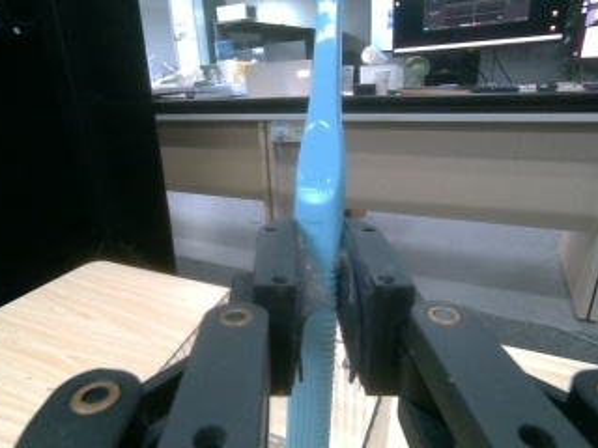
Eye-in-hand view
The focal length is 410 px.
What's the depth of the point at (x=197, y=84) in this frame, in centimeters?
182.8 cm
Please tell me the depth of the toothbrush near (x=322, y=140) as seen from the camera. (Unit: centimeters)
10.1 cm
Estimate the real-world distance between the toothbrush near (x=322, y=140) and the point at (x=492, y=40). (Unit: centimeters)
178.2 cm
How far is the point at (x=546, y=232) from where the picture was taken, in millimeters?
2071 mm
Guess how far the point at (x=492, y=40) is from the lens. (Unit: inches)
62.1 in
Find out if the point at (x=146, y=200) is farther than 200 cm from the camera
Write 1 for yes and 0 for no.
0
